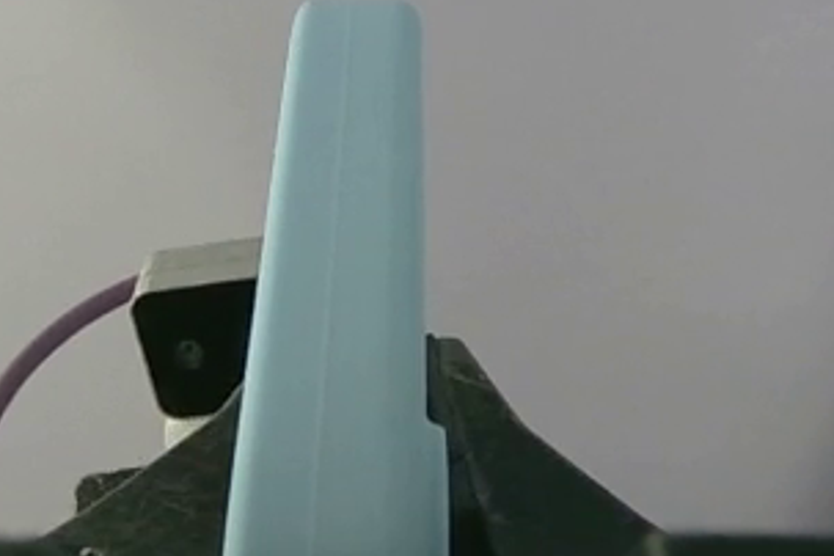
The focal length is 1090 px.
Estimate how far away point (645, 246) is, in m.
0.755
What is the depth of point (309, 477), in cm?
7.8
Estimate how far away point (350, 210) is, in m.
0.099
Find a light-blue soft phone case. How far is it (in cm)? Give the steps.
Location: (339, 392)
Endpoints: (246, 399), (425, 399)
Size in pixels = 425 - 246 = 179 px
Actual size ≈ 1.4 cm
Depth = focal length × actual size / size in pixels = 1090 × 1.4 / 179 = 8.5 cm
